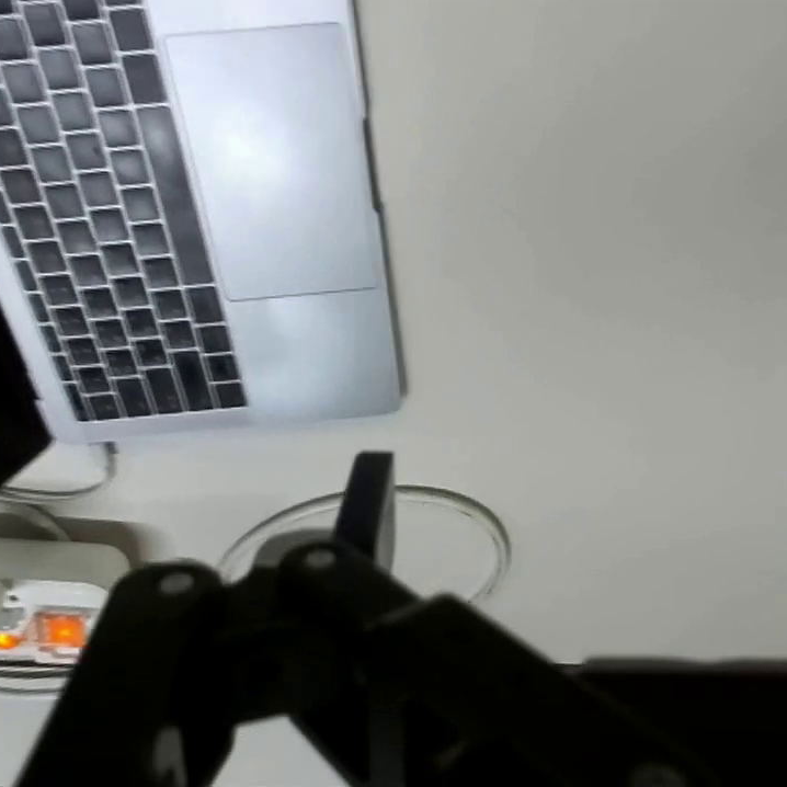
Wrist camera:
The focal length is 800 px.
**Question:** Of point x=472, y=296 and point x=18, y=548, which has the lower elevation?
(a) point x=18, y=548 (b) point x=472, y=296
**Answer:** b

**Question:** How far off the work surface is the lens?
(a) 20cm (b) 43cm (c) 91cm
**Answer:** b

